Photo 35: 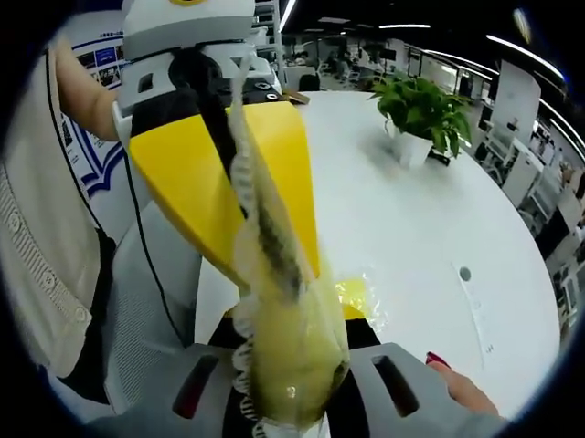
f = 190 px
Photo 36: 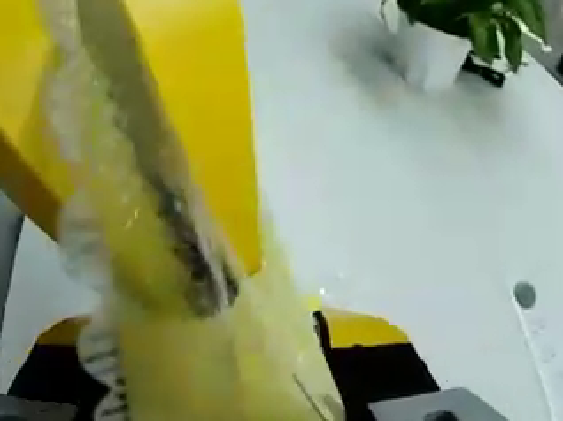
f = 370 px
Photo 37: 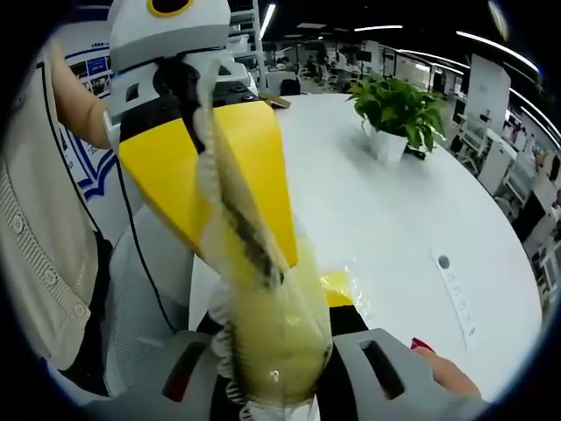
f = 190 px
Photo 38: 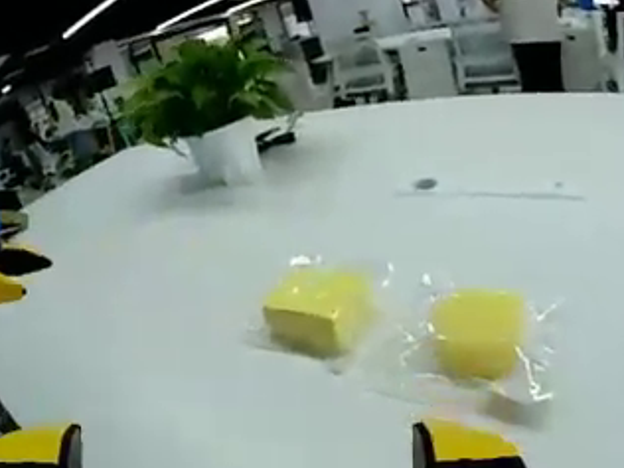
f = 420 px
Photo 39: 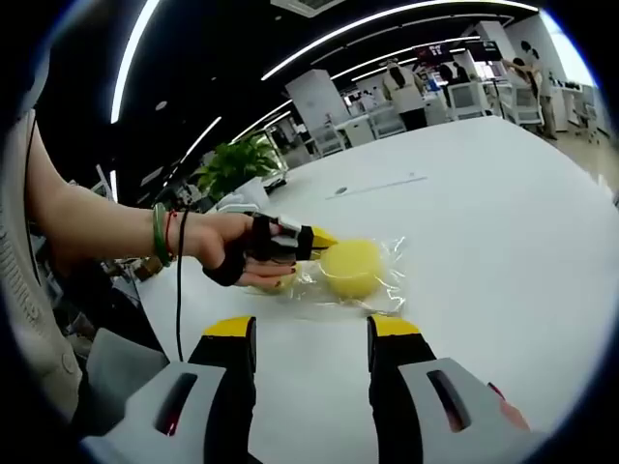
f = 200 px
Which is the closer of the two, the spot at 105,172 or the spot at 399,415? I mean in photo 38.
That would be the spot at 399,415.
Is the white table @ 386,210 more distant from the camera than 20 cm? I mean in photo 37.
yes
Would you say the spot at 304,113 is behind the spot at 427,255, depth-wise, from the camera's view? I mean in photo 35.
yes
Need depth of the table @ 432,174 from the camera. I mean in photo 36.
Depth: 51.0 cm.
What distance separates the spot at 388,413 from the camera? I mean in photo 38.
Maybe 29.8 cm.
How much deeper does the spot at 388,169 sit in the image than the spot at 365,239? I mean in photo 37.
The spot at 388,169 sits 18.2 cm further back.
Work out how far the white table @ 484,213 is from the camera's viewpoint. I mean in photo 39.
Somewhere near 23.6 cm.
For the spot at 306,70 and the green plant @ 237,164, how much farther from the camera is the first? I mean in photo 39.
I'd say 358.2 cm.
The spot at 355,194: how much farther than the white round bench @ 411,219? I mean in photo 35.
Looks like 7.2 cm.
